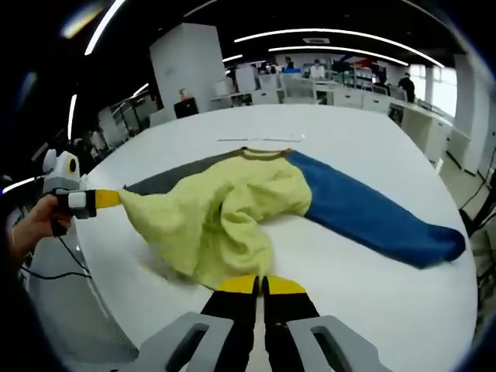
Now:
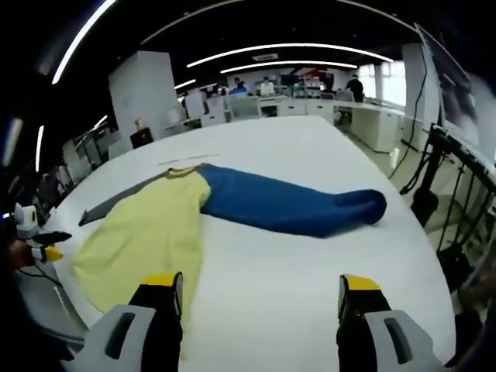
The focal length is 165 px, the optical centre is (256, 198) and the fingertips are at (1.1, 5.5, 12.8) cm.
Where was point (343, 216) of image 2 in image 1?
[437, 251]
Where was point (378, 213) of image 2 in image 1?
[457, 252]
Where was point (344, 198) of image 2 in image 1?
[437, 231]
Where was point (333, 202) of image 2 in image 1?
[429, 233]
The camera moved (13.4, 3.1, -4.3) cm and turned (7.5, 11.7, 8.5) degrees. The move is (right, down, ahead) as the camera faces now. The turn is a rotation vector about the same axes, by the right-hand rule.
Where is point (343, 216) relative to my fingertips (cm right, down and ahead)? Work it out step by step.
Match in image 1: (437, 251)
Lens distortion: too large to triangulate
Estimated depth: about 20.4 cm
Right of the camera: about 12.0 cm
Down from the camera: about 2.4 cm
Offset = (right, down, depth) - fingertips = (12.0, 2.4, 20.4) - (1.1, 5.5, 12.8) = (10.9, -3.1, 7.6) cm
Would closing now pinch that exact spot? no
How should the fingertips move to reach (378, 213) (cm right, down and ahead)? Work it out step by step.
Match in image 1: (457, 252)
Lens distortion: too large to triangulate
Estimated depth: about 19.0 cm
Right of the camera: about 17.5 cm
Down from the camera: about 2.1 cm
Offset = (right, down, depth) - fingertips = (17.5, 2.1, 19.0) - (1.1, 5.5, 12.8) = (16.4, -3.4, 6.2) cm
Would closing now pinch that exact spot? no
